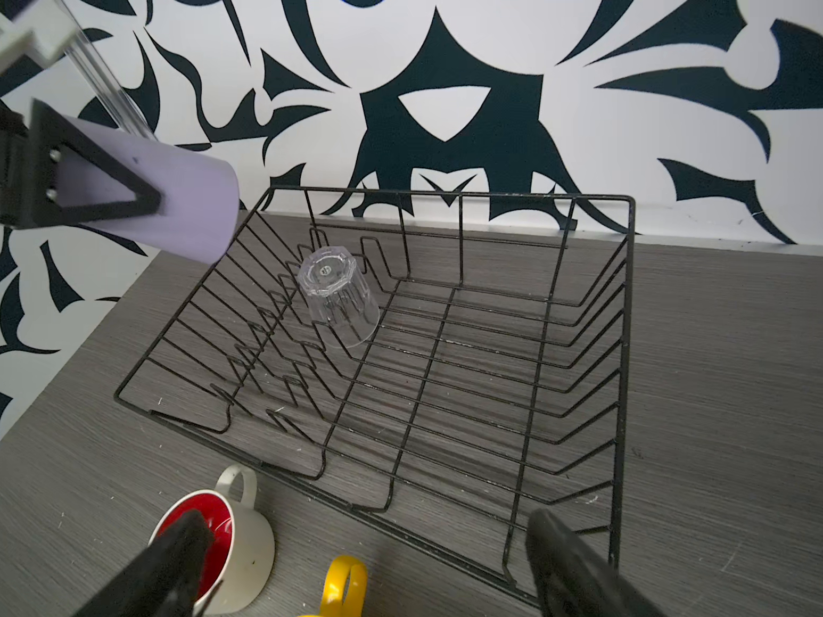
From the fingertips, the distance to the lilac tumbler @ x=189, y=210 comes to 276 mm.
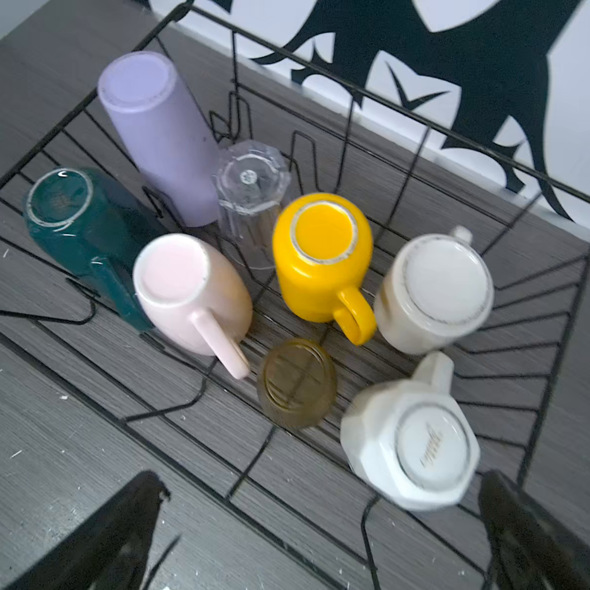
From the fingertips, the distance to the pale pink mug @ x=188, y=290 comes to 169 mm.
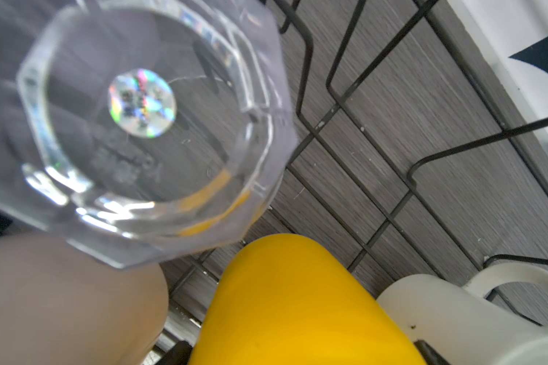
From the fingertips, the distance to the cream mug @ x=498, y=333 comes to 87 mm.
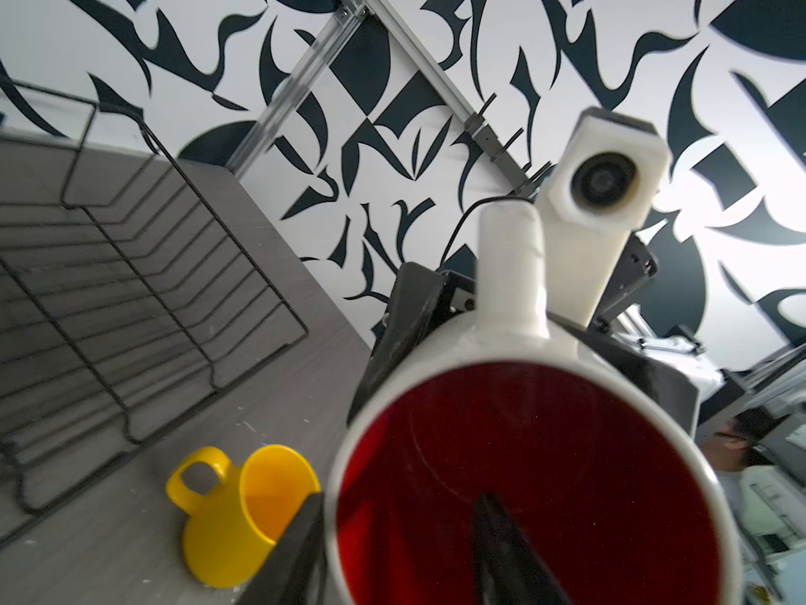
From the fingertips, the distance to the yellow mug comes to 256 mm.
